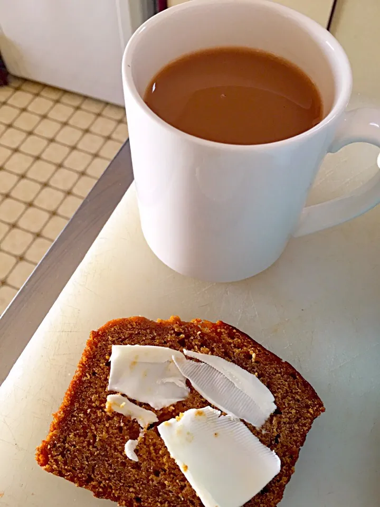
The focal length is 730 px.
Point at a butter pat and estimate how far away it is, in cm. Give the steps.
Location: (228, 387)
Edges: (173, 357), (270, 413)
Size in the image = √((270 − 173)² + (413 − 357)²) = 112 px
Actual size ≈ 4.5 cm
Distance from the camera = focal length × actual size / size in the image = 730 × 4.5 / 112 = 29.3 cm
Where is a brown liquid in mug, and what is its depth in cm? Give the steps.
Location: (235, 96)
Edges: (146, 90), (321, 104)
Size in the image = √((321 − 146)² + (104 − 90)²) = 176 px
Actual size ≈ 6.9 cm
Distance from the camera = focal length × actual size / size in the image = 730 × 6.9 / 176 = 28.6 cm
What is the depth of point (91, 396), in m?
0.297
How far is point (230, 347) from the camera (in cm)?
30.9
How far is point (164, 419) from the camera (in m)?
0.292
